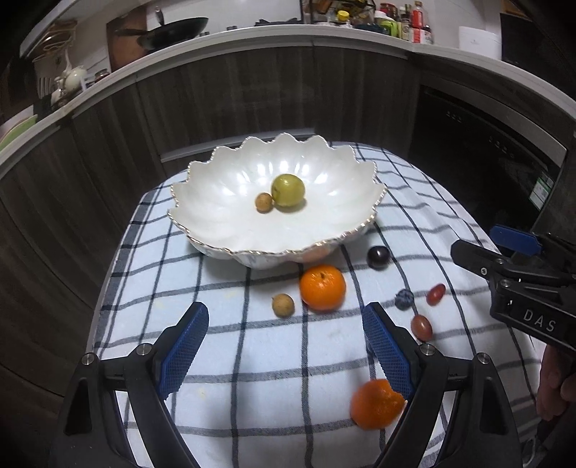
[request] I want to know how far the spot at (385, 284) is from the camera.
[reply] 23.0 cm
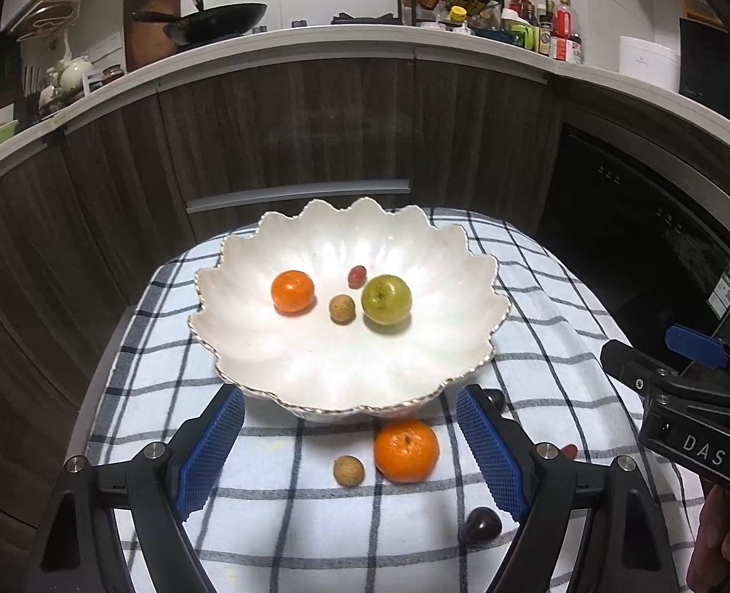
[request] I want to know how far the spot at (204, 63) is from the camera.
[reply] 46.4 cm
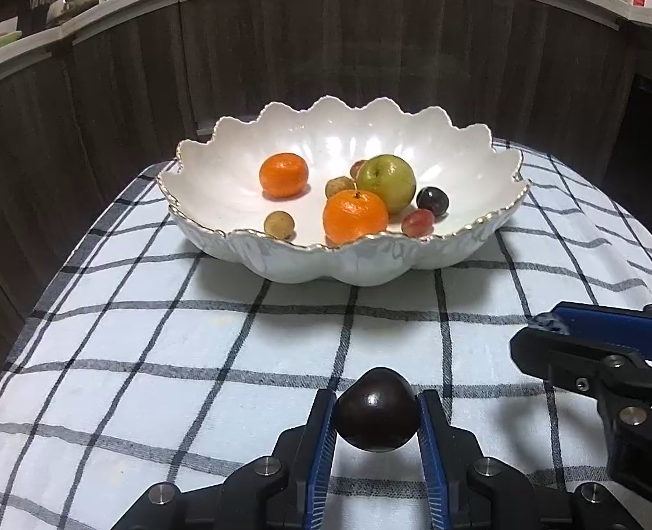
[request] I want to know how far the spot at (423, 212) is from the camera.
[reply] 26.4 cm
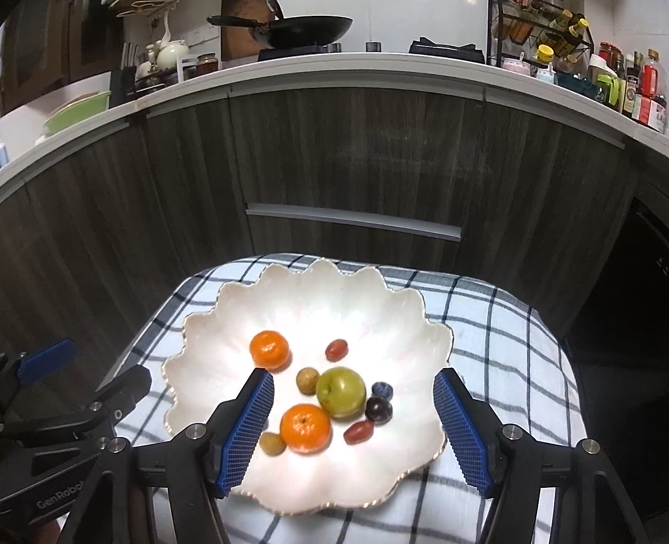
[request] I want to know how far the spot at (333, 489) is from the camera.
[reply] 19.2 cm
